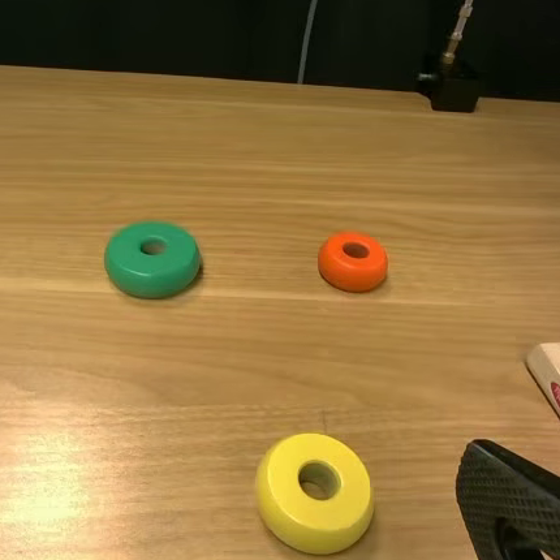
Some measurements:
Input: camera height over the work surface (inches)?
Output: 8.3
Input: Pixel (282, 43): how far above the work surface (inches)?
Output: 1.4
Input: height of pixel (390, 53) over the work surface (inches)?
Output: 1.4
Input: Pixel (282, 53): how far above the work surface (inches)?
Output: 1.0
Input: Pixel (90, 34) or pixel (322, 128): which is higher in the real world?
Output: pixel (90, 34)
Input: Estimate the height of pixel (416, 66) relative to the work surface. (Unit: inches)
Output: 0.9
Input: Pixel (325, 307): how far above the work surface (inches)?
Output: 0.0
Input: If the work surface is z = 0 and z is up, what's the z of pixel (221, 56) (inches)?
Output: 0.6
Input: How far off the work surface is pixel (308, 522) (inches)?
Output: 0.8
